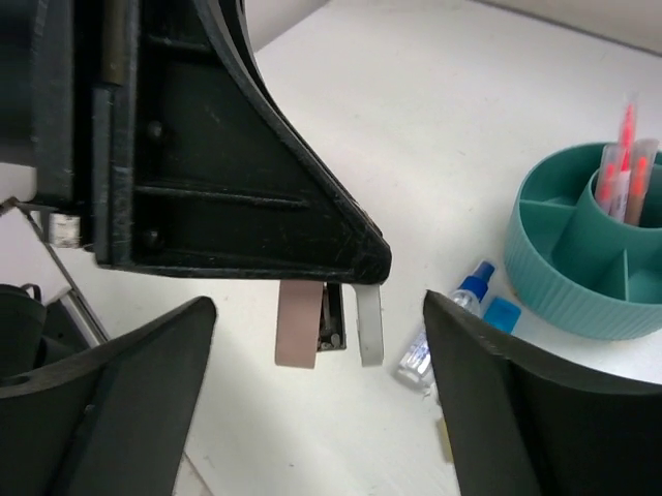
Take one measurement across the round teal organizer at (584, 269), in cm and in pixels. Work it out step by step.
Actual size ≈ 15.7 cm
Edge pixels: (583, 145), (583, 335)
Size in the image = 335 − 145 = 190 px
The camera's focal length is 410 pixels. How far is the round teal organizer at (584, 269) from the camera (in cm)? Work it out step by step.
Distance = focal length × actual size / size in the image = 410 × 15.7 / 190 = 33.9 cm
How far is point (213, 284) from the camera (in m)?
0.44
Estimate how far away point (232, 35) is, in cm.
11.2
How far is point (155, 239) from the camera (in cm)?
11.7
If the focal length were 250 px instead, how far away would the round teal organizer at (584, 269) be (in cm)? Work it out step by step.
Distance = focal length × actual size / size in the image = 250 × 15.7 / 190 = 20.7 cm
